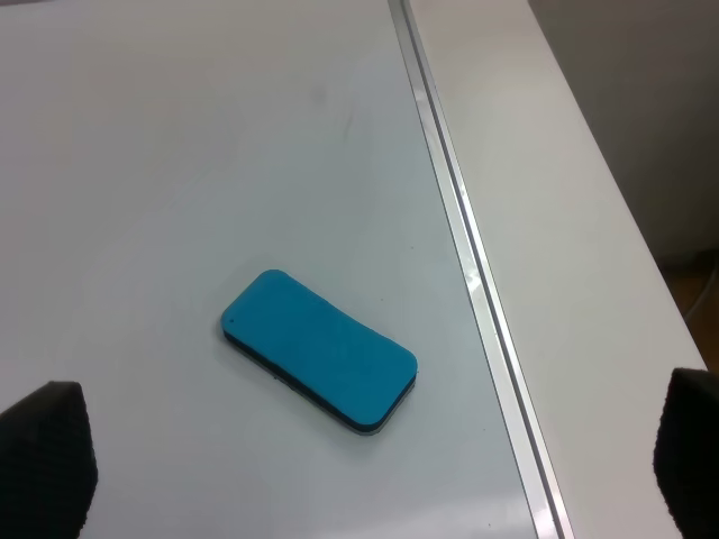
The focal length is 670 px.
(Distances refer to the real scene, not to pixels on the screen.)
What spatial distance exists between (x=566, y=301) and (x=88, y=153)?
351 millimetres

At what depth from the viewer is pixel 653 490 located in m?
0.342

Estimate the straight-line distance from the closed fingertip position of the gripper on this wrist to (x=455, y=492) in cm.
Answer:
24.2

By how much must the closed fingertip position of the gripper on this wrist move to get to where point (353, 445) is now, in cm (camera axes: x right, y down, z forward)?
(-0.7, 6.0, 24.0)

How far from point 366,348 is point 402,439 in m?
0.053

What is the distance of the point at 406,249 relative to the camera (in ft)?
1.437

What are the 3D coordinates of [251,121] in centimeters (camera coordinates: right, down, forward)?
(-8.0, -11.5, 51.5)

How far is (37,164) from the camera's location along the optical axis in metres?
0.494

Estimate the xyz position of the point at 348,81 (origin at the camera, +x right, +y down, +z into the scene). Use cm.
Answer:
(-0.6, -15.3, 54.1)

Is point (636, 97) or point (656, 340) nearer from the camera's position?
point (656, 340)

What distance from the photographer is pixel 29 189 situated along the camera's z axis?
479 millimetres

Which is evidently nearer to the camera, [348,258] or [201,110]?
[348,258]

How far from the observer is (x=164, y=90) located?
0.540 meters

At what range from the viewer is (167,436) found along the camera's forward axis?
14.43 inches

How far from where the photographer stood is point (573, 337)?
0.396 meters

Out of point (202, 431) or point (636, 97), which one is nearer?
point (202, 431)

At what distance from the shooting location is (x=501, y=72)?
54.3 cm

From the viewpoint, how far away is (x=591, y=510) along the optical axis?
1.103 ft

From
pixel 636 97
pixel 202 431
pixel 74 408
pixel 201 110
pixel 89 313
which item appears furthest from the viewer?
pixel 636 97

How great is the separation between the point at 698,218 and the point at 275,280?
3.278ft

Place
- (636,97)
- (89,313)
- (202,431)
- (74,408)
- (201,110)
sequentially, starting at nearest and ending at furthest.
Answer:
1. (74,408)
2. (202,431)
3. (89,313)
4. (201,110)
5. (636,97)

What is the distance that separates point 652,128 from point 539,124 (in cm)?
54.1

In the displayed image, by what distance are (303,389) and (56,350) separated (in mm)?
151

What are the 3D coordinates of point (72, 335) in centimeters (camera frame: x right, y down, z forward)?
(-16.9, 3.7, 40.7)

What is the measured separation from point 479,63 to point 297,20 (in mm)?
164

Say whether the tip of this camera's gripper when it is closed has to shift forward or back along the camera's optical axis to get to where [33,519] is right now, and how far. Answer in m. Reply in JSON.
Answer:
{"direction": "back", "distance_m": 0.021}

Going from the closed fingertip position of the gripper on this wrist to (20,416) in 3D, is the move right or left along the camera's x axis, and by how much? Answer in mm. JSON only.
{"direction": "left", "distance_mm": 54}
